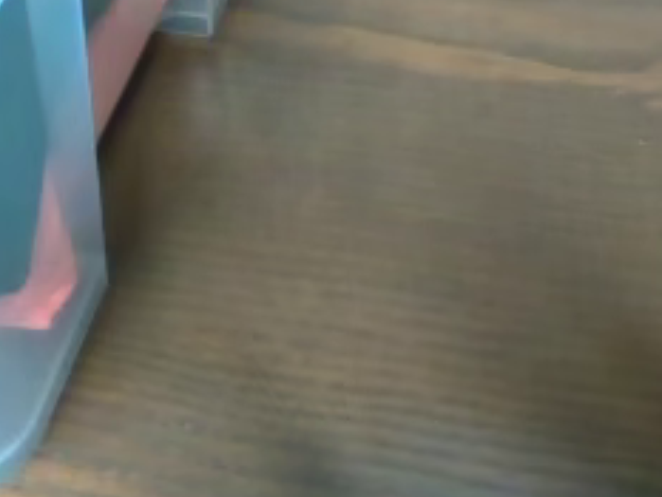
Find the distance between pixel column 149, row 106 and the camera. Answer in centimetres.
29.8

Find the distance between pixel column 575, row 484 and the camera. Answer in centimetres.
22.4

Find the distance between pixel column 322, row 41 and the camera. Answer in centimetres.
31.9

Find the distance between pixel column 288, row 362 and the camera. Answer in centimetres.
24.4

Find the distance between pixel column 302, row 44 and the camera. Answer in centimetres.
31.8

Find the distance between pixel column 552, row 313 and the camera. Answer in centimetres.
25.3

